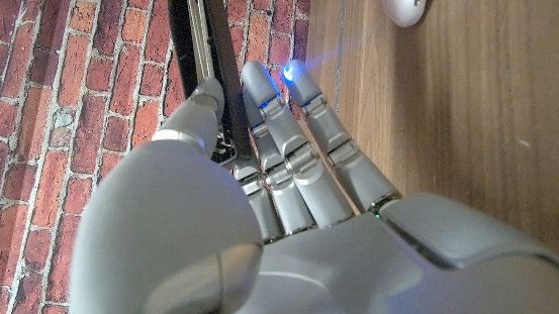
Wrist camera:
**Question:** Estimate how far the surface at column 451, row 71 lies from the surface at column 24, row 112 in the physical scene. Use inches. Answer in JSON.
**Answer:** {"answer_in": 32.9}

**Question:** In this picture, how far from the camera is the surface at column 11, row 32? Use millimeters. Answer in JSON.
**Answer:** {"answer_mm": 553}

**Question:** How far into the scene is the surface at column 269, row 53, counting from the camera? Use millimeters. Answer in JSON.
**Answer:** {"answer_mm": 660}

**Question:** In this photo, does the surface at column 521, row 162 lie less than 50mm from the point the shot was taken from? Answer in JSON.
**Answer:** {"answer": false}

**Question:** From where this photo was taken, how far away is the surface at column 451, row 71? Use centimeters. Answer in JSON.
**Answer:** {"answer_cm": 17.0}

